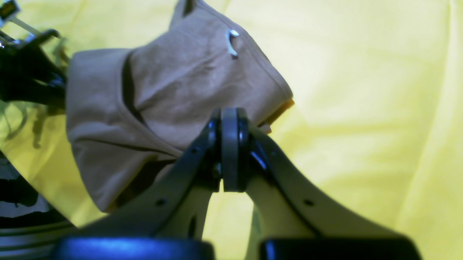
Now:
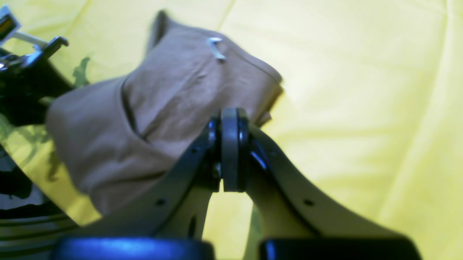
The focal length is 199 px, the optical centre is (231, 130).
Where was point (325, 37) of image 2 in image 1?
[329, 32]
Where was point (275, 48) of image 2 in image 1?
[278, 45]
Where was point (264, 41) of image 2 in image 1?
[266, 38]
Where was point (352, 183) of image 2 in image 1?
[363, 182]
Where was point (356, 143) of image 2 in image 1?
[365, 140]
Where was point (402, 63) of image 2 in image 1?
[410, 56]
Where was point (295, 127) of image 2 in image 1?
[301, 125]
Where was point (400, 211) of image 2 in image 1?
[414, 210]
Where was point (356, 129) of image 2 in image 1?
[364, 126]
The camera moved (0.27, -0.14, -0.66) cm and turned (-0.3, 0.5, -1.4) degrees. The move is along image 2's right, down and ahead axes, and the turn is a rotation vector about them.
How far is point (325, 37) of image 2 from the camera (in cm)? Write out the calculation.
Match in image 1: (329, 32)
Lens distortion: small
With the camera's turn undone = (329, 32) rotated by (0.3, -0.5, 1.4) degrees = (329, 34)
Disparity in x = 329 − 325 = 4 px, too small to triangulate
Depth ≈ 24.9 cm
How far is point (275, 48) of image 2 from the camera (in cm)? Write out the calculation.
Match in image 1: (278, 45)
Lens distortion: small
With the camera's turn undone = (278, 45) rotated by (0.3, -0.5, 1.4) degrees = (278, 45)
Disparity in x = 278 − 275 = 3 px, too small to triangulate
Depth ≈ 25.6 cm
